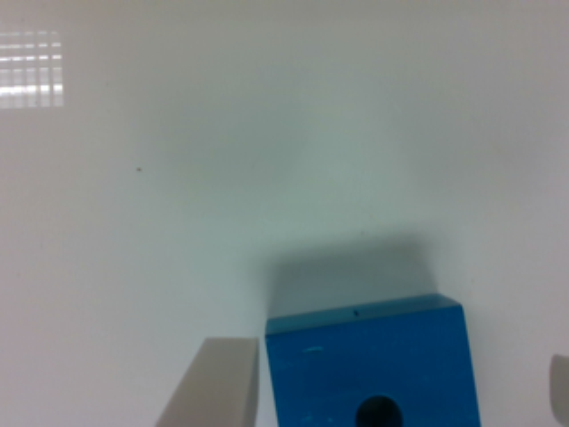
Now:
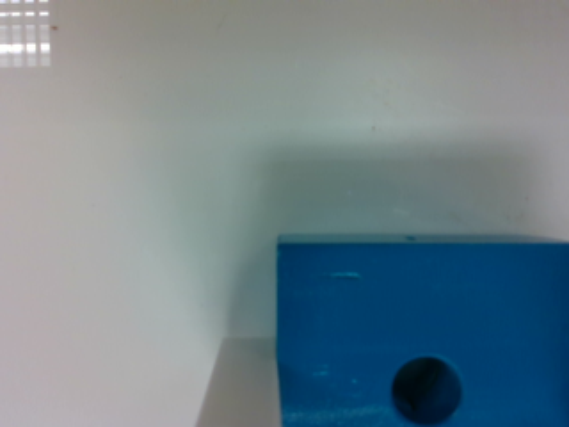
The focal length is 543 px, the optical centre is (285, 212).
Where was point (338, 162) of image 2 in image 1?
[332, 259]
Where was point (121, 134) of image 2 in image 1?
[180, 243]
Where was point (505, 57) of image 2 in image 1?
[447, 184]
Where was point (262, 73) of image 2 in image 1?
[277, 198]
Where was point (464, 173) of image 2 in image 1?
[421, 264]
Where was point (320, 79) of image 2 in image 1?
[318, 201]
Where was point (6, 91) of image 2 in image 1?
[100, 216]
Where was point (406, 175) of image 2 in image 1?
[380, 266]
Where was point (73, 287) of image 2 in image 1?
[147, 351]
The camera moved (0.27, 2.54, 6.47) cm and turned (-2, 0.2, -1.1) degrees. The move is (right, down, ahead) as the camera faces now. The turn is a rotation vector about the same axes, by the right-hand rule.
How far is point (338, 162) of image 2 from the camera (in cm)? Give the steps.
Match in image 1: (332, 259)
Lens distortion: small
Without the rotation = (332, 259) rotated by (2, -0.2, 1.1) degrees = (329, 241)
Disparity in y = 241 - 162 = 79 px
Pixels from centre = 241 - 212 = 29 px
Depth = (focal length * move down - pixels from centre * move ahead) / disparity = (543 * 2.54 - 29 * 6.47) / 79 = (1379.22 - 187.63) / 79 = 1191.59 / 79 = 15.1 cm
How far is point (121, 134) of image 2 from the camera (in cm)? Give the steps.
Match in image 1: (180, 243)
Lens distortion: small
Without the rotation = (180, 243) rotated by (2, -0.2, 1.1) degrees = (178, 222)
Disparity in y = 222 - 134 = 88 px
Pixels from centre = 222 - 212 = 10 px
Depth = (focal length * move down - pixels from centre * move ahead) / disparity = (543 * 2.54 - 10 * 6.47) / 88 = (1379.22 - 64.7) / 88 = 1314.52 / 88 = 14.9 cm
